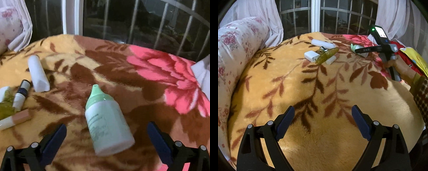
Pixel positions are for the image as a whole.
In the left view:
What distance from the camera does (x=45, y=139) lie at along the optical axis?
2.73 inches

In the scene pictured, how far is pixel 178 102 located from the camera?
167mm

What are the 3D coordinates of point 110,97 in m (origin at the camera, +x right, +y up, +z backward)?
(0.007, -0.015, -0.132)

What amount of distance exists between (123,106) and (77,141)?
0.090 metres

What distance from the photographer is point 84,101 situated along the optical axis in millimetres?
166

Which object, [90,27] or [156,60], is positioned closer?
[156,60]

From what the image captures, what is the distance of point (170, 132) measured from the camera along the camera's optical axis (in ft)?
0.422

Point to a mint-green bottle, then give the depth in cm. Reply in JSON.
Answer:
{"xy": [108, 123], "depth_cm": 10.0}

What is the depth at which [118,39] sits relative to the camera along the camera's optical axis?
1.324 ft

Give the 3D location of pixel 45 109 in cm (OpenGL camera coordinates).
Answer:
(-10.1, -3.8, -14.8)

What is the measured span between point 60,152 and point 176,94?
0.234 meters

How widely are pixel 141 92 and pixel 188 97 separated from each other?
122mm

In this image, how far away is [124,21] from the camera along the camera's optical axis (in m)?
0.343

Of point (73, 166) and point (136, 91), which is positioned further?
point (136, 91)

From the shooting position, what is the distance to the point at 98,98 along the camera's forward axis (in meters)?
0.127

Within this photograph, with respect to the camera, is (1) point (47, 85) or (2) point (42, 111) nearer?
(2) point (42, 111)

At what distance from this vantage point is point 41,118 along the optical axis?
0.135 m

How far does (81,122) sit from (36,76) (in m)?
0.124
